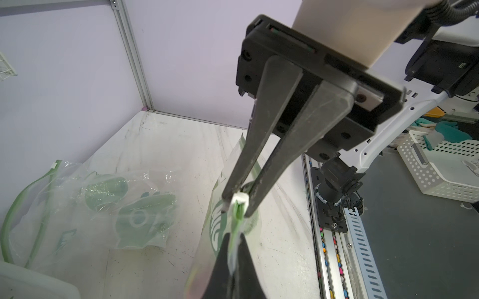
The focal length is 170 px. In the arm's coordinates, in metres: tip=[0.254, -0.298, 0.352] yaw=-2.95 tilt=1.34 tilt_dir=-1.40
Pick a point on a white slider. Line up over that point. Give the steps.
White slider: pixel (240, 200)
Spot straight below the gripper: (235, 242)
Gap right in the picture ≈ 0.001 m
Gap up in the picture ≈ 0.013 m
Picture right, in the arm's axes = (cos(yaw), sin(yaw)) = (cos(-2.95), sin(-2.95)) = (-0.982, -0.190)
Picture up, in the arm's axes = (-sin(yaw), cos(yaw)) = (0.190, -0.982)
Move = gap right × picture right + gap up × picture up = 0.001 × (-0.982, -0.190) + 0.013 × (0.190, -0.982) = (0.001, -0.013) m
Goal = tip + move = (0.254, -0.298) + (0.001, -0.013) = (0.255, -0.311) m
Distance to move = √(0.001² + (-0.013)²) = 0.013 m
Lined up before moving (within 0.02 m)? 0.013 < 0.02, so yes
